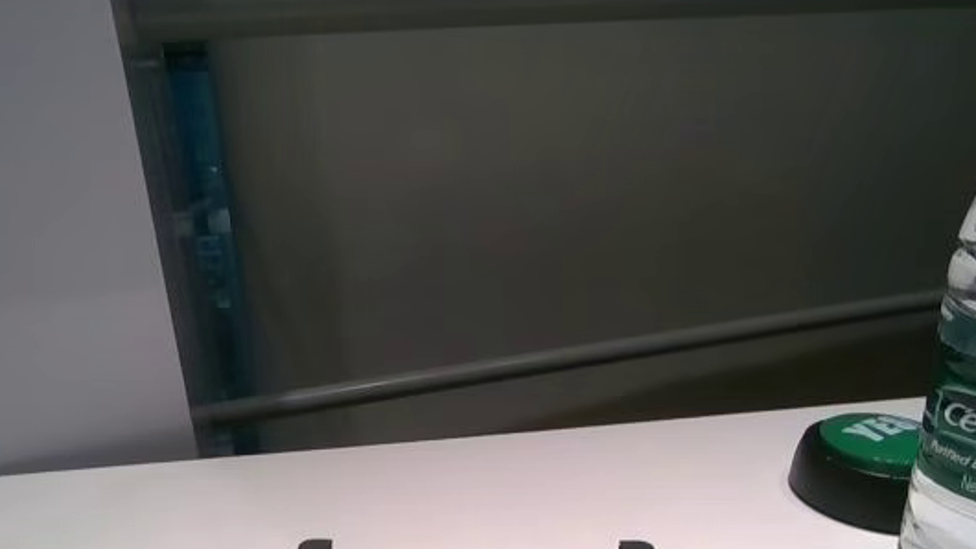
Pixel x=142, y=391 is 4.6 cm above the table.
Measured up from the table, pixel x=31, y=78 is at 25.5 cm.
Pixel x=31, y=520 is 0.0 cm above the table.
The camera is 21.5 cm above the table.
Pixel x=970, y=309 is 13.8 cm above the table.
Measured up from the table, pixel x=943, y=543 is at 4.6 cm.
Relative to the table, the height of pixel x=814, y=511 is 0.0 cm.
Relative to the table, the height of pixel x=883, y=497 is 1.6 cm.
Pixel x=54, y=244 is 15.4 cm above the table.
